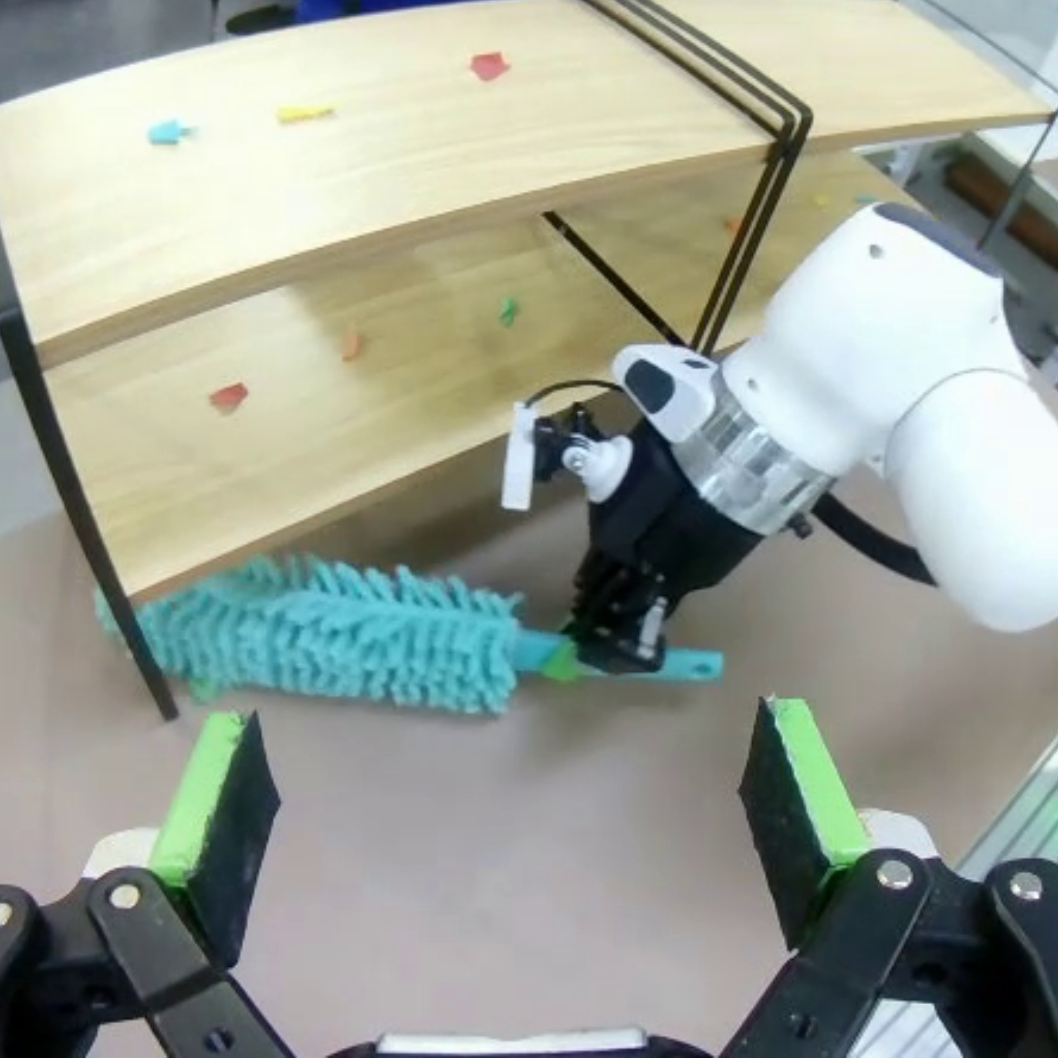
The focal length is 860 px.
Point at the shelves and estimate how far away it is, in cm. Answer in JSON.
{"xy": [536, 153], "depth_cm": 38.8}
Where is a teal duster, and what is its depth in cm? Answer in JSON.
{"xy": [348, 633], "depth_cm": 53.5}
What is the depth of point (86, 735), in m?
0.525
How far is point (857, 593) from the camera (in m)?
0.698
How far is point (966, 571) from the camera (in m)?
0.356
